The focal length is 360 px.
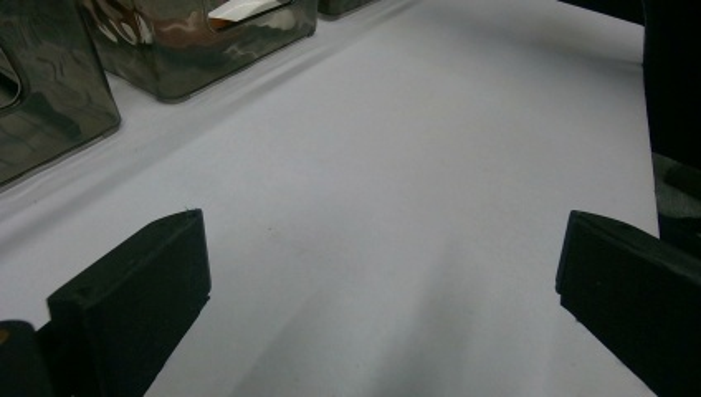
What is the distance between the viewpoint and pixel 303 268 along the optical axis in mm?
146

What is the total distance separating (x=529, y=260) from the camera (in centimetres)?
16.7

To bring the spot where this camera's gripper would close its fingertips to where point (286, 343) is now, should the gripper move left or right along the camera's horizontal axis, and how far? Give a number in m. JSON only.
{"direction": "left", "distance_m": 0.032}

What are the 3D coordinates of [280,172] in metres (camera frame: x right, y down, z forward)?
(-0.036, -0.013, 0.181)

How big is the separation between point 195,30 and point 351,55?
0.399 feet

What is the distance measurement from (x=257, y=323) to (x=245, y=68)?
0.178 metres

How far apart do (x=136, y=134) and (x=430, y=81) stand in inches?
7.77

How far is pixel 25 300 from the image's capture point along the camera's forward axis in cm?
12.2

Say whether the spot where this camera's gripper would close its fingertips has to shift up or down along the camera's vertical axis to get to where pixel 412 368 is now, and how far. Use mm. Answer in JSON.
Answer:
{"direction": "down", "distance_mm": 52}

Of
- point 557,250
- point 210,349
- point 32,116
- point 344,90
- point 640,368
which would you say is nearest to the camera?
point 640,368

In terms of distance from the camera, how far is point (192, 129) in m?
0.193

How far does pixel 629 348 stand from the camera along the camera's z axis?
0.226 ft

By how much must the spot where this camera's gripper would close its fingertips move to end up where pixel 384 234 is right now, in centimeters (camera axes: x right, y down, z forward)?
(0.6, 0.9, 5.1)

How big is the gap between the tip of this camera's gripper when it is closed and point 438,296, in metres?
0.054

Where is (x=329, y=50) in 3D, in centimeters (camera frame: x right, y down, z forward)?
(-1.6, -11.5, 27.8)

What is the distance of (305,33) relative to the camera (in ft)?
0.930

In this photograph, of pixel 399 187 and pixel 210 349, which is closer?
pixel 210 349

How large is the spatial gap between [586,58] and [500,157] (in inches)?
8.71

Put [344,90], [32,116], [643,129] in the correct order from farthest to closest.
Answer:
1. [643,129]
2. [344,90]
3. [32,116]

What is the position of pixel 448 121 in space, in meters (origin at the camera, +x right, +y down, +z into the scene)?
(0.064, -0.051, 0.236)

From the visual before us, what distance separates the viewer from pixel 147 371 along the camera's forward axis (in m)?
0.066

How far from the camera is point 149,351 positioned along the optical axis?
0.215 feet

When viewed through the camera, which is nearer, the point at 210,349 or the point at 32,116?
the point at 210,349

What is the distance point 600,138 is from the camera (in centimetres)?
25.0

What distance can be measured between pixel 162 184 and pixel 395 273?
11.3cm

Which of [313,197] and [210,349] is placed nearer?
[210,349]
